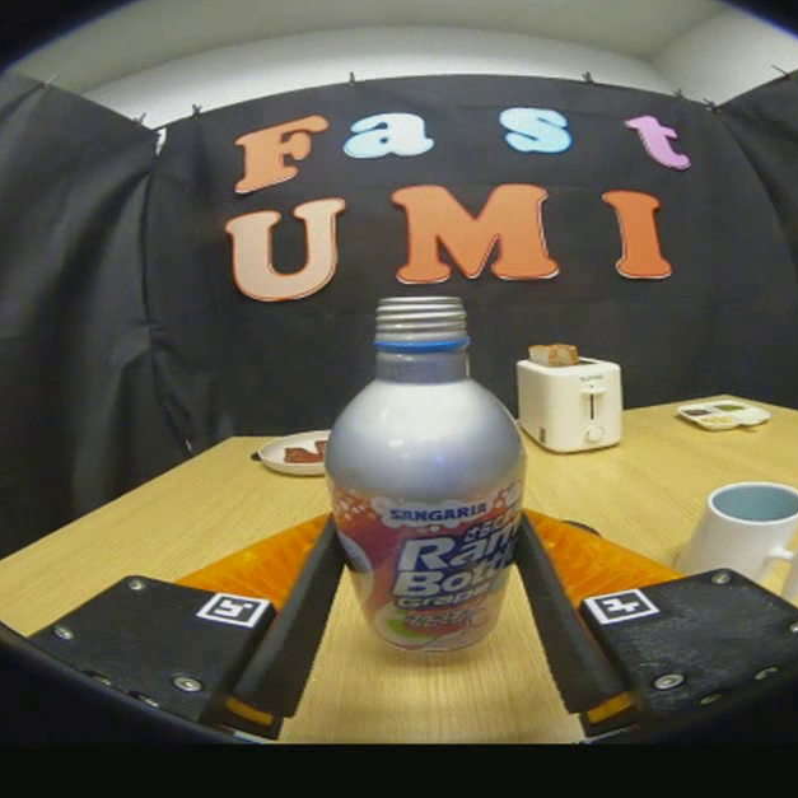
Could you tell me whether the silver bottle at (x=424, y=457) would fit into a gap 100 mm wide? True or false?
True
What is the true 3D distance from the white toaster at (x=568, y=401) to the white cup at (x=745, y=540)? Answer in millimetres.
About 414 mm.
Which of the white toaster at (x=568, y=401) or the white cup at (x=745, y=540) is the shorter distance from the camera?
the white cup
